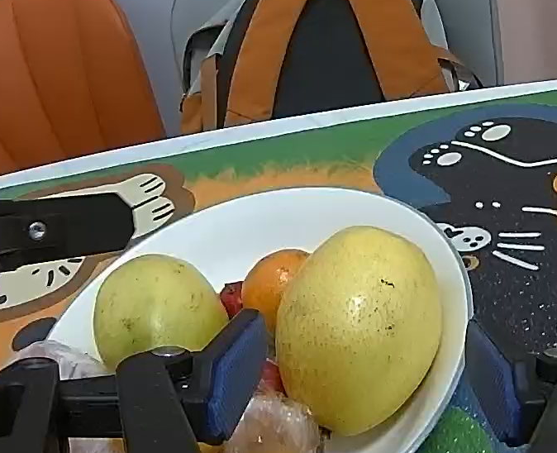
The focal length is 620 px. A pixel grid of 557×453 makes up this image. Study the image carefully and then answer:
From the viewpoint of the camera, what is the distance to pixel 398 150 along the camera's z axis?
40.5 cm

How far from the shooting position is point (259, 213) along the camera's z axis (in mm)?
329

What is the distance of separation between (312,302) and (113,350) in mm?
90

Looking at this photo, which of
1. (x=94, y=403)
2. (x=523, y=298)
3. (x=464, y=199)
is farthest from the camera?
(x=464, y=199)

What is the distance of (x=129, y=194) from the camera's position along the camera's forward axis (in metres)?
0.488

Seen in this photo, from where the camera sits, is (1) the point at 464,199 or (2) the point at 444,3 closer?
(1) the point at 464,199

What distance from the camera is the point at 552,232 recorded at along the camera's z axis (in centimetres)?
29.0

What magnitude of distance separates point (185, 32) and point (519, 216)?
0.665 m

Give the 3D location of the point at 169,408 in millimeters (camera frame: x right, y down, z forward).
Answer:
(-15, 25, 82)

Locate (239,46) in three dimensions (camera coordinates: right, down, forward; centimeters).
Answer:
(-5.2, -22.2, 74.7)

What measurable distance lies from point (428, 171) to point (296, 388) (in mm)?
200

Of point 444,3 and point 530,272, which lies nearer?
point 530,272

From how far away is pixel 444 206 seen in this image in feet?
1.113

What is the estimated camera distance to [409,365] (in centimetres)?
20.9

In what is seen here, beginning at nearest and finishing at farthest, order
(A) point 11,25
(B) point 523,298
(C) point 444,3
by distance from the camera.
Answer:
(B) point 523,298
(C) point 444,3
(A) point 11,25

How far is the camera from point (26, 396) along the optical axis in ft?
0.275

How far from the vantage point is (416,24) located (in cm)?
64.6

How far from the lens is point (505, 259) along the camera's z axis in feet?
0.947

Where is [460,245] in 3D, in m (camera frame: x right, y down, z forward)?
(0.094, 0.011, 0.309)

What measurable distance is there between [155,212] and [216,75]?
1.157 feet

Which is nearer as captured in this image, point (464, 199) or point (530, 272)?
point (530, 272)

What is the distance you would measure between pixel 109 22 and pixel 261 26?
1.338 ft

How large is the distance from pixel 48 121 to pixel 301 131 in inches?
32.10
